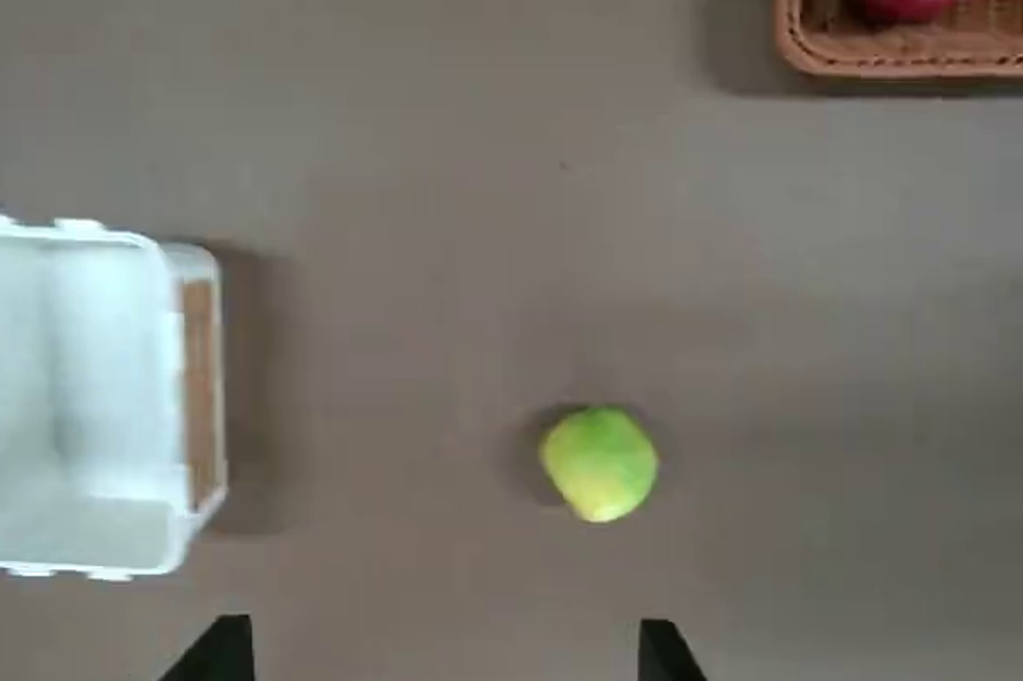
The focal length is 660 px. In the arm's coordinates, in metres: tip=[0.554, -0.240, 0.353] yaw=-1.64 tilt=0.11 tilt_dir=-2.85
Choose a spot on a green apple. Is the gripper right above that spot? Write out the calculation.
Green apple: at (601, 457)
Going straight down, the gripper lands at: (464, 376)
Offset right in the picture: about 0.094 m
Offset up in the picture: about -0.047 m
Picture right, in the arm's axes = (cos(yaw), sin(yaw)) = (cos(-1.64), sin(-1.64)) = (-0.069, -0.998)
Picture up, in the arm's axes = (-sin(yaw), cos(yaw)) = (0.998, -0.069)
Move = offset right * picture right + offset up * picture up = 0.094 * (-0.069, -0.998) + (-0.047) * (0.998, -0.069) = (-0.053, -0.091) m
New position = tip + move = (0.554, -0.240) + (-0.053, -0.091) = (0.501, -0.331) m
Distance to move = sqrt((-0.053)^2 + (-0.091)^2) = 0.105 m
Lined up (within 0.02 m)? 0.105 >= 0.02, so no
